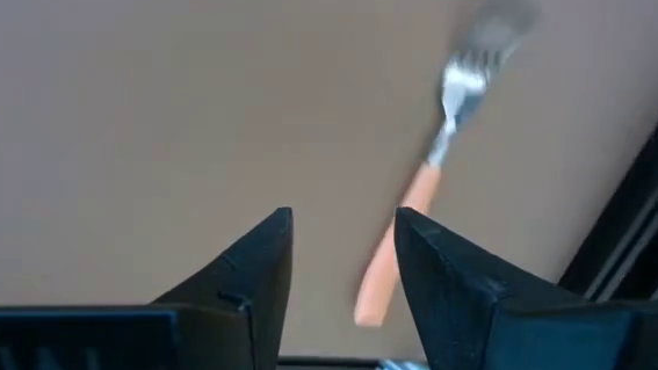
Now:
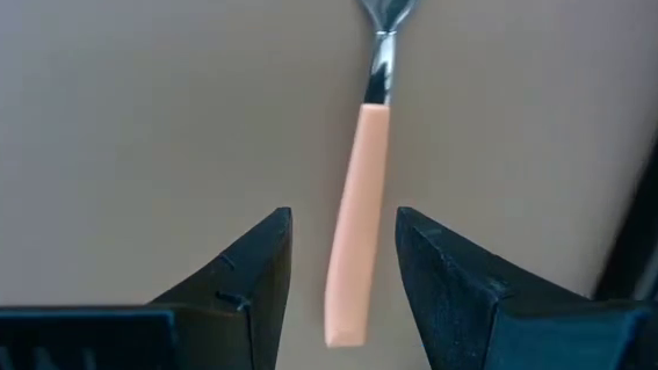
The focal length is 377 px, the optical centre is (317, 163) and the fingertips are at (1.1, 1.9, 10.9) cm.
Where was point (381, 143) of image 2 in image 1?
[429, 190]
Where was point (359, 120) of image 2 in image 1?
[416, 175]
